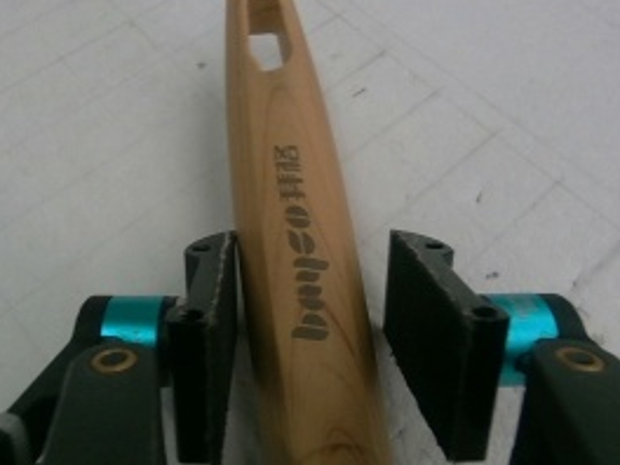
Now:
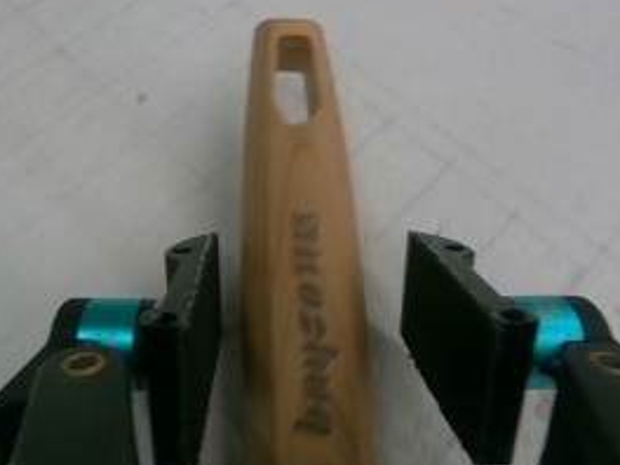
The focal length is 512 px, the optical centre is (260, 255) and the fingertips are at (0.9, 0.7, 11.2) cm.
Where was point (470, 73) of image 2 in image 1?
[520, 50]
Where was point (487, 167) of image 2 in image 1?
[532, 137]
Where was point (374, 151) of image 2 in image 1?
[419, 118]
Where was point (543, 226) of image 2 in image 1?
[588, 194]
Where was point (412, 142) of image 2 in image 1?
[457, 111]
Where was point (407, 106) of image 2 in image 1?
[454, 79]
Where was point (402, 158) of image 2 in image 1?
[447, 125]
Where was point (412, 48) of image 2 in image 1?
[461, 26]
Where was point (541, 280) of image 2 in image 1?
[583, 244]
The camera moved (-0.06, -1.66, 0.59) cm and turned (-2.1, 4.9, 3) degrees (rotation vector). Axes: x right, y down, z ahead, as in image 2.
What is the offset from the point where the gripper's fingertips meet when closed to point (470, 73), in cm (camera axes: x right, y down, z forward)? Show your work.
In image 1: (520, 50)
Lens distortion: small
Corrected for the turn = (520, 50) rotated by (2.1, -4.9, -3) degrees = (460, 24)
Parallax in y = 24 - 73 = -49 px
Pixels from centre = 24 - 255 = -231 px
Depth = (focal length * move down - pixels from centre * move ahead) / parallax = (512 * (-1.66) - (-231) * 0.59) / (-49) = (-849.92 - (-136.29)) / (-49) = -713.63 / (-49) = 14.6 cm
Right of the camera = (x - centre x) * depth / focal length = (470 - 260) * 14.6 / 512 = 6.0 cm
Down from the camera = (y - centre y) * depth / focal length = (73 - 255) * 14.6 / 512 = -5.2 cm
Offset = (right, down, depth) - fingertips = (6.0, -5.2, 14.6) - (0.9, 0.7, 11.2) = (5.1, -5.9, 3.4) cm
If I closed now, would that point be between the fingertips? no
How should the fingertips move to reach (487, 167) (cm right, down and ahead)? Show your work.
In image 1: (532, 137)
Lens distortion: small
Corrected for the turn = (532, 137) rotated by (2.1, -4.9, -3) degrees = (474, 110)
Parallax in y = 110 - 167 = -57 px
Pixels from centre = 110 - 255 = -145 px
Depth = (focal length * move down - pixels from centre * move ahead) / parallax = (512 * (-1.66) - (-145) * 0.59) / (-57) = (-849.92 - (-85.55)) / (-57) = -764.37 / (-57) = 13.4 cm
Right of the camera = (x - centre x) * depth / focal length = (487 - 260) * 13.4 / 512 = 5.9 cm
Down from the camera = (y - centre y) * depth / focal length = (167 - 255) * 13.4 / 512 = -2.3 cm
Offset = (right, down, depth) - fingertips = (5.9, -2.3, 13.4) - (0.9, 0.7, 11.2) = (5.0, -3.0, 2.2) cm
If I closed now, would that point be between the fingertips? no
